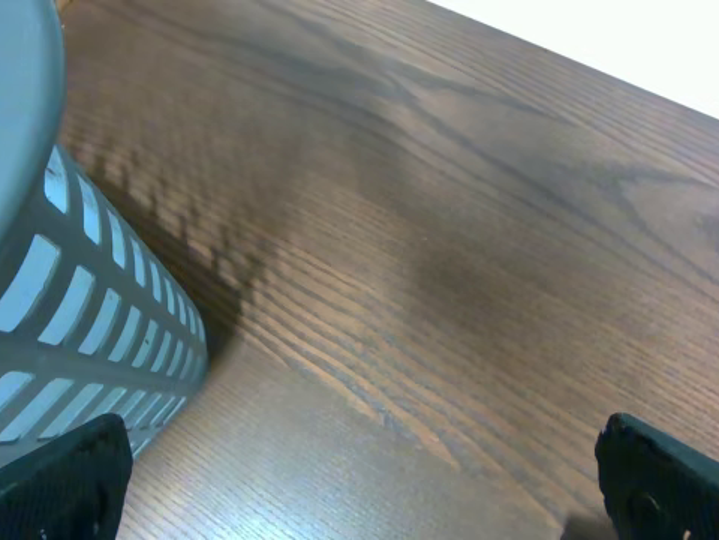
The real-world distance between the spot at pixel (504, 84) and the spot at pixel (483, 423) is approximately eleven inches.
The real-world distance between the spot at pixel (237, 95) and the spot at pixel (357, 125) is approximately four inches.
The real-world distance between the spot at pixel (584, 270) and the spot at pixel (9, 209) is approximately fourteen inches.
The spot at pixel (504, 84) sits seventeen inches from the camera.
The spot at pixel (357, 125) lies at roughly sixteen inches from the camera.
Of the spot at pixel (411, 153) and the spot at pixel (483, 423), nearest the camera position is the spot at pixel (483, 423).
Along the camera's viewing axis, the spot at pixel (237, 95) is seventeen inches out.
Looking through the camera, the spot at pixel (584, 270) is about fourteen inches away.
